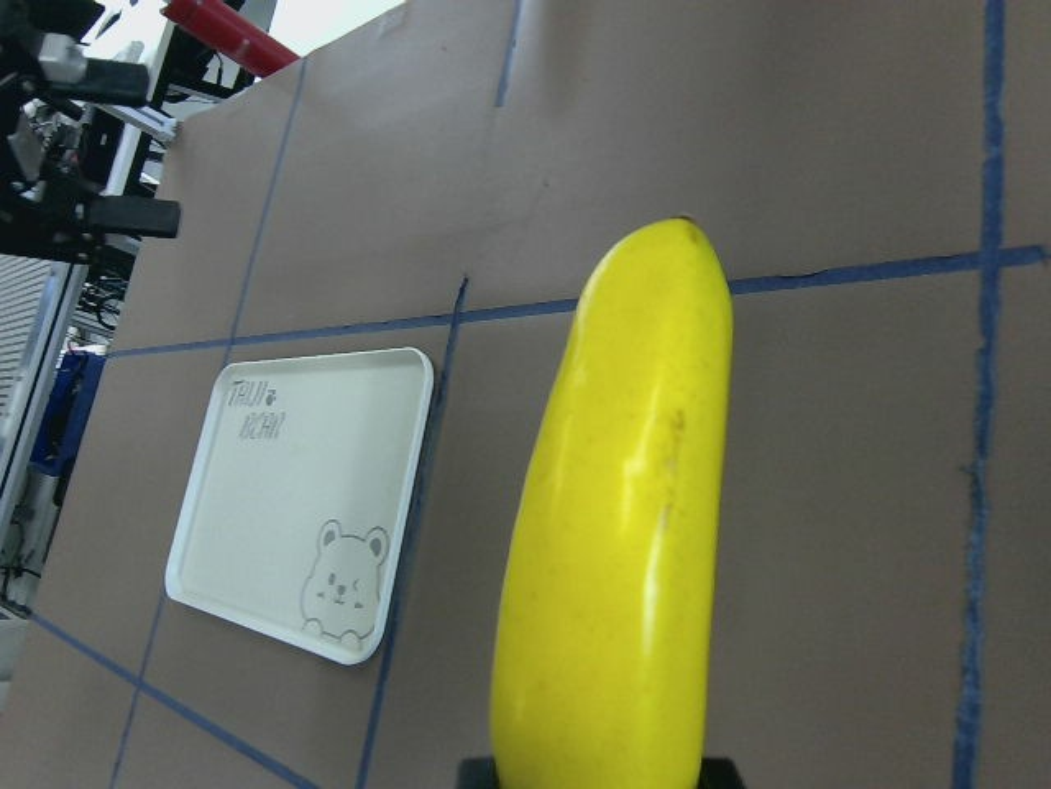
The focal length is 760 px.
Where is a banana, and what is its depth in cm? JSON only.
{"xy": [600, 664], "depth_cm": 12.2}
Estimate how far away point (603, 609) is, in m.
0.125
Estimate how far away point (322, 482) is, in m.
0.714
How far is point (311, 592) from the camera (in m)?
0.679
